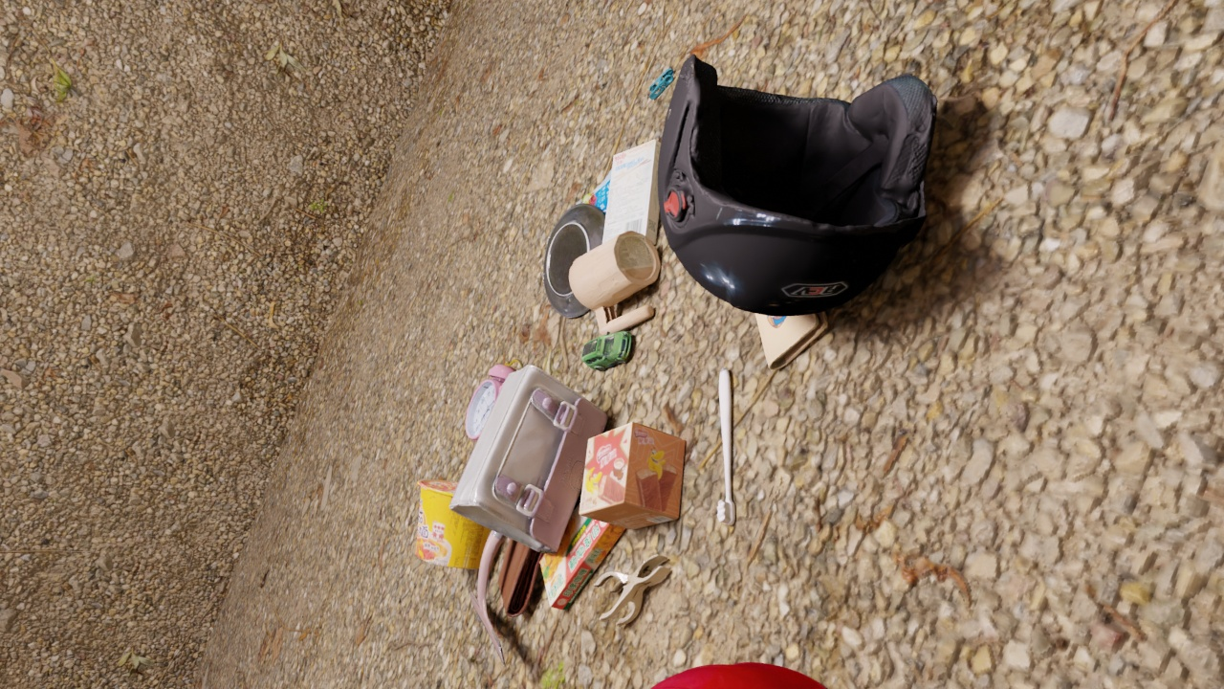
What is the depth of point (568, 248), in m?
1.33
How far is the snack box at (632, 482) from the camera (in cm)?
100.0
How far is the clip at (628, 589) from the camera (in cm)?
96.5
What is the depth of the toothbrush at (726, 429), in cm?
92.8
